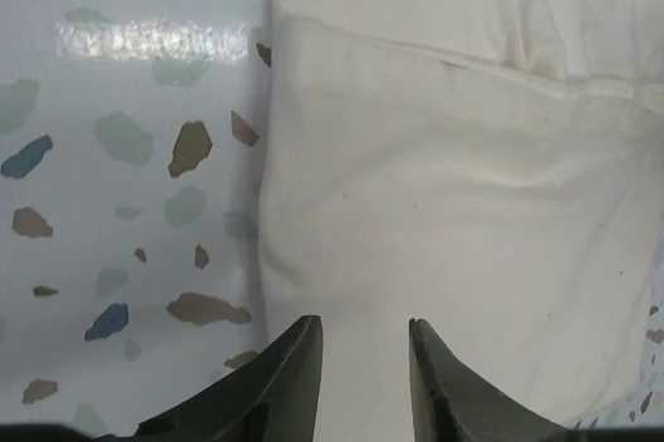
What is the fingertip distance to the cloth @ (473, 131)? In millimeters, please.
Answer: about 125 mm
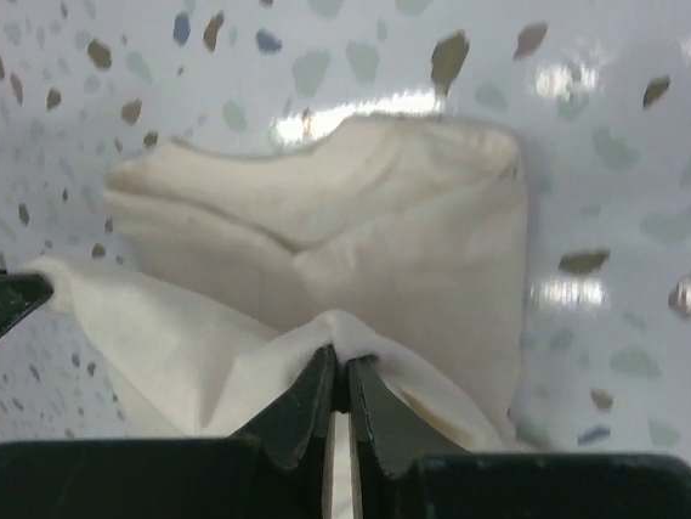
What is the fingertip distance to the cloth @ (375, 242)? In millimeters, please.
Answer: about 95 mm
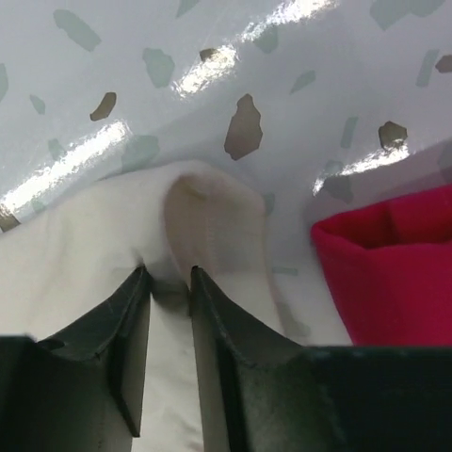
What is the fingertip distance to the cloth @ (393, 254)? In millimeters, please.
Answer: about 79 mm
